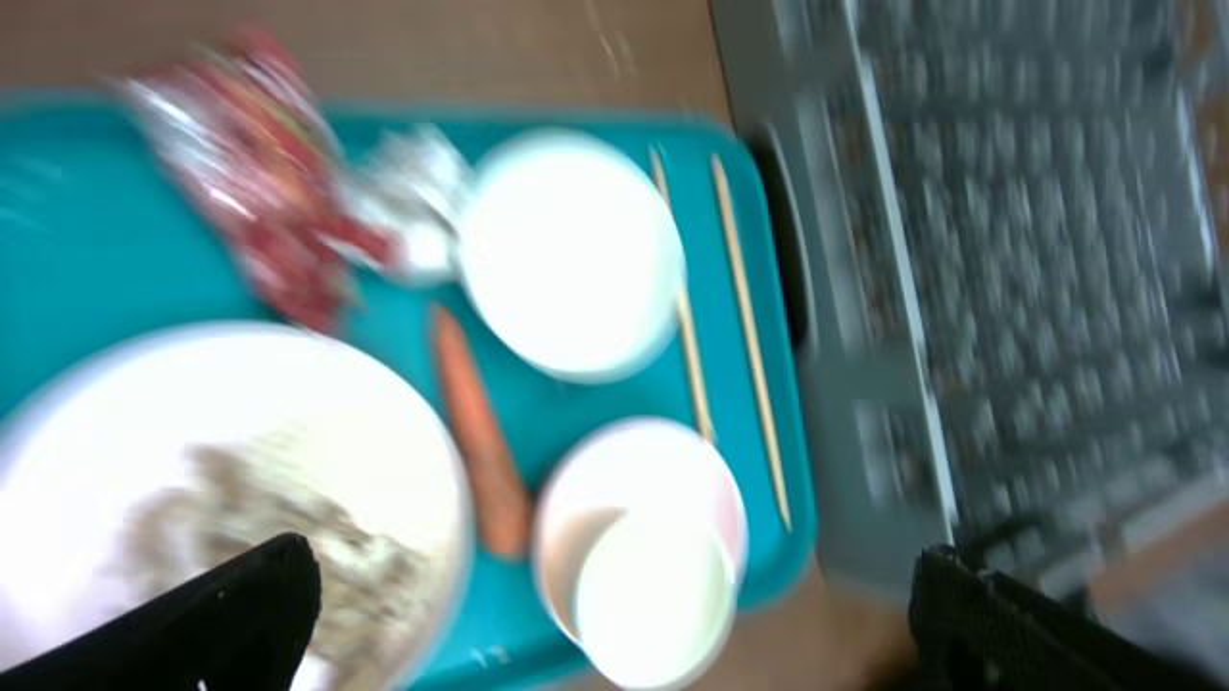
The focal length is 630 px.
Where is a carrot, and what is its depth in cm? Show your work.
Pixel: (502, 496)
Endpoints: (449, 314), (516, 557)
Span in pixels = sqrt((516 - 449)^2 + (557 - 314)^2) = 252 px
Actual span: about 12.7 cm
Distance = focal length * actual span / span in pixels = 630 * 12.7 / 252 = 31.8 cm
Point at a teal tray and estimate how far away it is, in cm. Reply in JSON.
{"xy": [118, 271], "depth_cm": 26.9}
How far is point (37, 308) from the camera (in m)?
0.256
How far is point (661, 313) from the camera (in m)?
0.332
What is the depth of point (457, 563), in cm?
30.5
